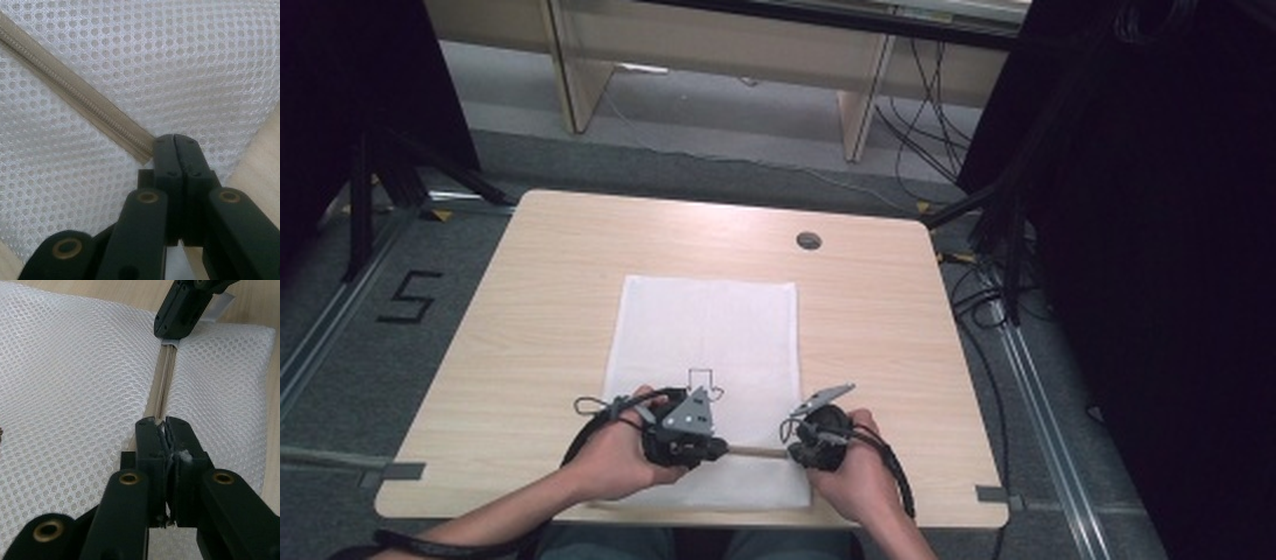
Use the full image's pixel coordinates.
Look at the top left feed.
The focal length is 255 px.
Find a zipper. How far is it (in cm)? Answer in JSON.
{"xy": [72, 87], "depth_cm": 10.6}
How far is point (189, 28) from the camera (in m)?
0.109
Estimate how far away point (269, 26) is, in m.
0.110
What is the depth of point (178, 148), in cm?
8.4
